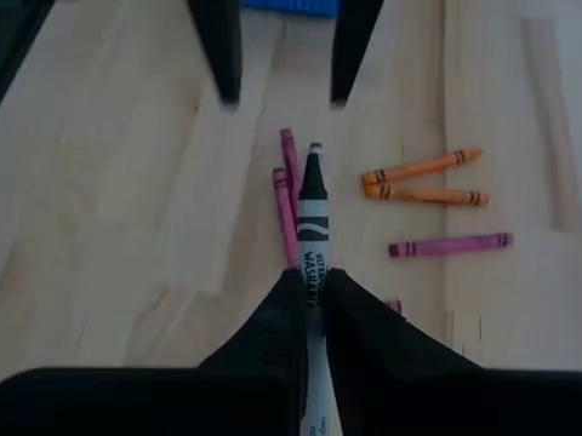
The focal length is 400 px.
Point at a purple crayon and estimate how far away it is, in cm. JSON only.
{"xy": [435, 247], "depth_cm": 24.9}
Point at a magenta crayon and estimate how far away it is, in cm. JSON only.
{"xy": [280, 175], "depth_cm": 26.7}
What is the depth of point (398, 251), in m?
0.248
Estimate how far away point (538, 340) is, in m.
0.234
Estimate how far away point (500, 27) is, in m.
0.333
